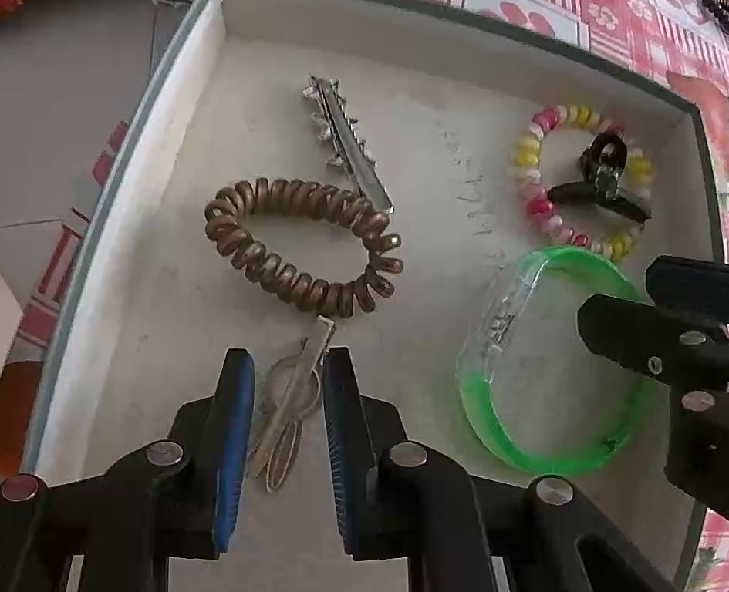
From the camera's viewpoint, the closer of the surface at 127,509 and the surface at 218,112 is the surface at 127,509.
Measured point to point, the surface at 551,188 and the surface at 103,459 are 18.2 centimetres apart.
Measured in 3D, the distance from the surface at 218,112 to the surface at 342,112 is 4.6 centimetres.
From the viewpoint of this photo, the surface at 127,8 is 75.4 centimetres away.
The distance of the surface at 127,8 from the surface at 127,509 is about 102.7 centimetres.
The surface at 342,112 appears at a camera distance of 16.0 centimetres.
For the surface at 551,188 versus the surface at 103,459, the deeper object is the surface at 551,188.
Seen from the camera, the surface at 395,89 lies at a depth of 17.1 centimetres.
